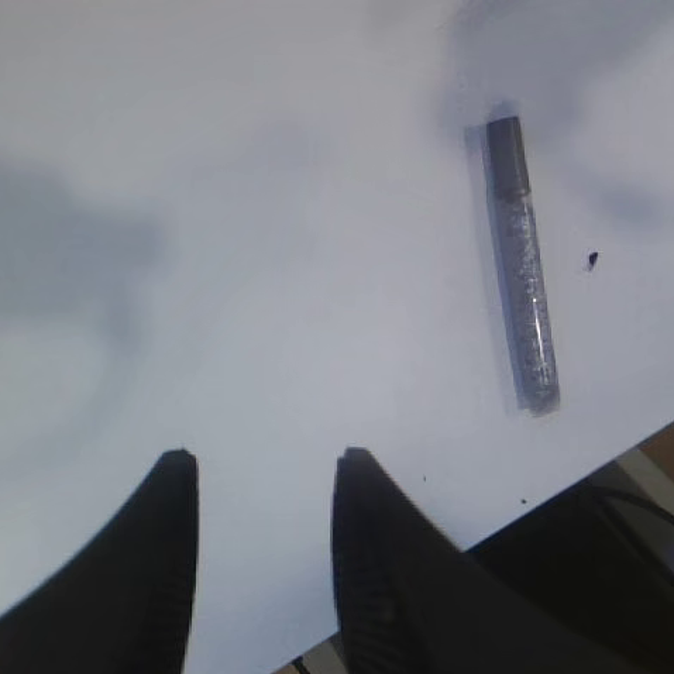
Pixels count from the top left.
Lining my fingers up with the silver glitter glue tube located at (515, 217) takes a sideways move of 105mm to the right.
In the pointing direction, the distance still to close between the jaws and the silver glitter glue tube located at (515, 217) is 185mm.
